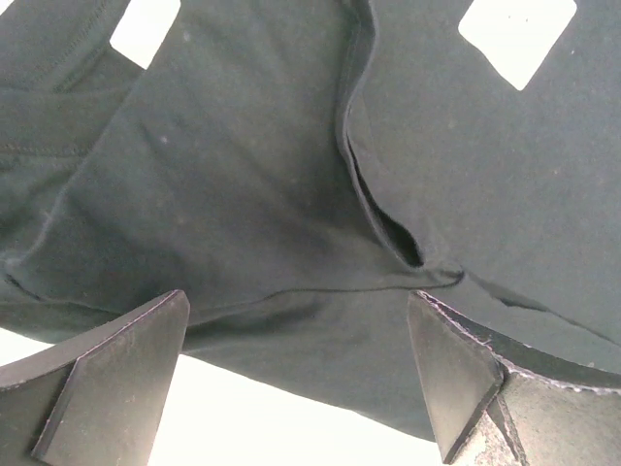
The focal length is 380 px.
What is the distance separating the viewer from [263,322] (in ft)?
0.652

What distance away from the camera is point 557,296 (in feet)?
0.798

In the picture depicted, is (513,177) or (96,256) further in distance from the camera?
(513,177)

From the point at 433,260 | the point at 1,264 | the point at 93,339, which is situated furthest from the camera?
the point at 433,260

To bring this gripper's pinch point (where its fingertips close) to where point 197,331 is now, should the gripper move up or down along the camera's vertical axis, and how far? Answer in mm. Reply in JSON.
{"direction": "down", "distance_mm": 24}

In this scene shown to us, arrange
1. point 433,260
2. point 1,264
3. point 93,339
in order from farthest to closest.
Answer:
point 433,260
point 1,264
point 93,339

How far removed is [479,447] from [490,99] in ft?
0.565

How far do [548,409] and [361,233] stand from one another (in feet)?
0.462

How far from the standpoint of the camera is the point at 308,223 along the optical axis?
0.190 m

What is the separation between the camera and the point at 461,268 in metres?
0.221

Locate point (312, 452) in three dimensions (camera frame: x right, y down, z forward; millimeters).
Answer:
(-2, 134, 233)

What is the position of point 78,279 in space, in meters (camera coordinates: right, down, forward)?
(-0.107, 0.019, 0.168)

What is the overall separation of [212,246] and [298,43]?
10.1 centimetres

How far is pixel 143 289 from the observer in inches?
6.95

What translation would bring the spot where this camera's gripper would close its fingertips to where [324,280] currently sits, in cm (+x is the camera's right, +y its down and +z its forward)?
(1.2, -0.1, 5.3)

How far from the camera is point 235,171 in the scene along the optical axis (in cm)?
17.7

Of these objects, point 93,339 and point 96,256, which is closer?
point 93,339

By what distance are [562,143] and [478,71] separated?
0.069m

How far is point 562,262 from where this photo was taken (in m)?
0.237

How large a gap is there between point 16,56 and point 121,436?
0.149 m

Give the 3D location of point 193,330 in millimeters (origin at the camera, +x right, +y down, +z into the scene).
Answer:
(-62, 47, 189)

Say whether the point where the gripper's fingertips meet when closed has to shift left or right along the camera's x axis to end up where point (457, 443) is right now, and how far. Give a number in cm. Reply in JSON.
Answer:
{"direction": "right", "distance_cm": 4.5}

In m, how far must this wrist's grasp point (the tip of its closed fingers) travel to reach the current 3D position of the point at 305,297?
0.054

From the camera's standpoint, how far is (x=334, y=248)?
19.7cm

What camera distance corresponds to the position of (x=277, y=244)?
189 millimetres

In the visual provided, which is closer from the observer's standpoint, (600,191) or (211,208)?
(211,208)

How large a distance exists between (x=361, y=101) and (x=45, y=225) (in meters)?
0.154
